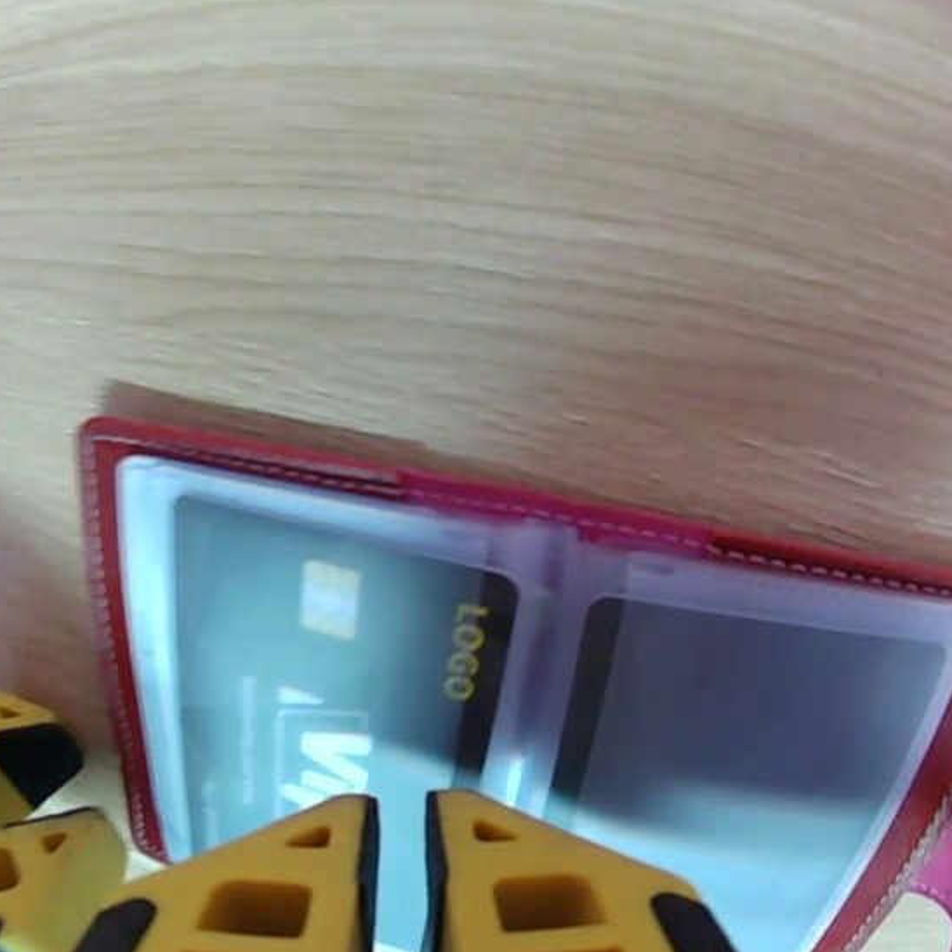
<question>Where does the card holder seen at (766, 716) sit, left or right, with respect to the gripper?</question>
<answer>right</answer>
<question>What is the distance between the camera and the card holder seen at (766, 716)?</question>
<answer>roughly 8.7 cm</answer>
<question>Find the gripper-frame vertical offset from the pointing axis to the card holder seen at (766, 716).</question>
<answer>up by 1.3 cm</answer>
